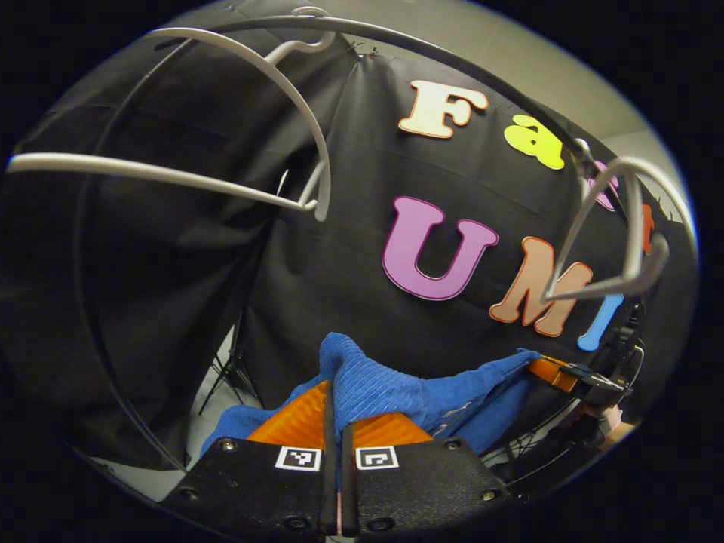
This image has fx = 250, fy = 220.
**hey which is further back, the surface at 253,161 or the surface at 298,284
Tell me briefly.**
I'd go with the surface at 298,284.

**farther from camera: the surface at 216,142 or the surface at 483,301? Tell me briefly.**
My answer is the surface at 483,301.

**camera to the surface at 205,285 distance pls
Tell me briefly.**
About 0.502 metres.

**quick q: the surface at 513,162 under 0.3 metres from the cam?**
no

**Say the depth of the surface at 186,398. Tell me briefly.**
Somewhere near 0.531 metres.

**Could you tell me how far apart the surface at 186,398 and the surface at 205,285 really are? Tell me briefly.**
Estimated: 0.483 metres.

